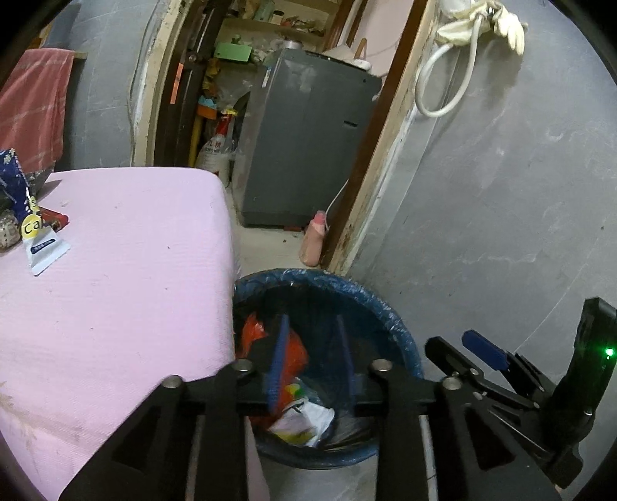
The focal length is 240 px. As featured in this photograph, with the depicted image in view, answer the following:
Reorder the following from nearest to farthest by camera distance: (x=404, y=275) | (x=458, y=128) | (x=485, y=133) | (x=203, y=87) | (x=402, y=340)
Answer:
1. (x=402, y=340)
2. (x=485, y=133)
3. (x=458, y=128)
4. (x=404, y=275)
5. (x=203, y=87)

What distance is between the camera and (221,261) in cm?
15.6

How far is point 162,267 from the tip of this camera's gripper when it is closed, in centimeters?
9.9

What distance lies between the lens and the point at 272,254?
1.01 metres

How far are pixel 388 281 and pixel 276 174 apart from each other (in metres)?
0.65

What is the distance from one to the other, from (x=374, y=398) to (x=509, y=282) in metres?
0.56

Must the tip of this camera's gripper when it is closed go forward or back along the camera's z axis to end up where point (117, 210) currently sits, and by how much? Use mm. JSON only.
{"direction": "forward", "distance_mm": 33}

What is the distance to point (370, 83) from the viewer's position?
82.2 cm

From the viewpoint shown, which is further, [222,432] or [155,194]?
[155,194]

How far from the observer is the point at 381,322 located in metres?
0.33

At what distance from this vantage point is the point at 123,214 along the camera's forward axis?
161 millimetres

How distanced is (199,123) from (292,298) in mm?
1362

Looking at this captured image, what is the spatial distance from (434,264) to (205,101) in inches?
55.43

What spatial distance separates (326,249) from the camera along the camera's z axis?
3.210 ft

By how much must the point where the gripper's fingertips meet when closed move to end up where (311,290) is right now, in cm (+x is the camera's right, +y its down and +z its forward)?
(0.2, 1.2, 22.4)

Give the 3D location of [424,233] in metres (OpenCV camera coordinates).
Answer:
(0.358, -0.083, 0.680)

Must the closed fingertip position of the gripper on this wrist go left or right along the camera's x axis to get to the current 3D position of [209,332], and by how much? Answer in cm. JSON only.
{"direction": "left", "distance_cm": 5.0}

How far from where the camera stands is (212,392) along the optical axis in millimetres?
62

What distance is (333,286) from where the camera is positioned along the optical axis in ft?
1.16

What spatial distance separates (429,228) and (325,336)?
487 mm

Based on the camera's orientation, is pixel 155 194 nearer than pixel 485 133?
Yes

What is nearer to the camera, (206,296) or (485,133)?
(206,296)

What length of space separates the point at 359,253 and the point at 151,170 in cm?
75.6

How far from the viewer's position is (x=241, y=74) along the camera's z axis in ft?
4.02

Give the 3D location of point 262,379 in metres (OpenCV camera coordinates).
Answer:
(-0.016, 0.041, 0.072)

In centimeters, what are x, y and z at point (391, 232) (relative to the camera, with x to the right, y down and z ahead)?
(29.5, -9.8, 82.4)

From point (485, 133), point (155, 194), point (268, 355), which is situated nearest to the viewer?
point (268, 355)
